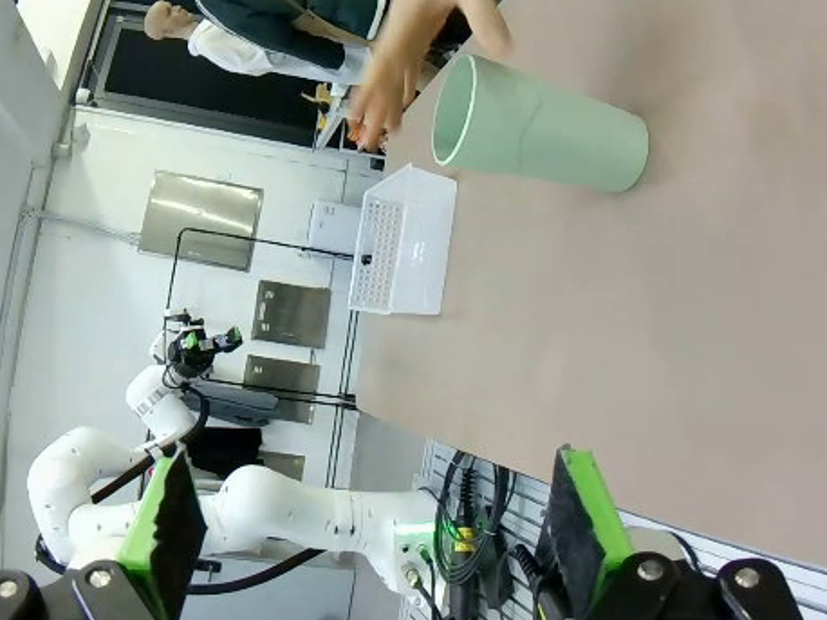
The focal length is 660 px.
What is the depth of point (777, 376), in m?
0.32
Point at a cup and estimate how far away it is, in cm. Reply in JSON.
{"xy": [535, 134], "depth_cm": 45.3}
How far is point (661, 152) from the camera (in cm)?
46.7
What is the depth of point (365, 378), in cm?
124.2
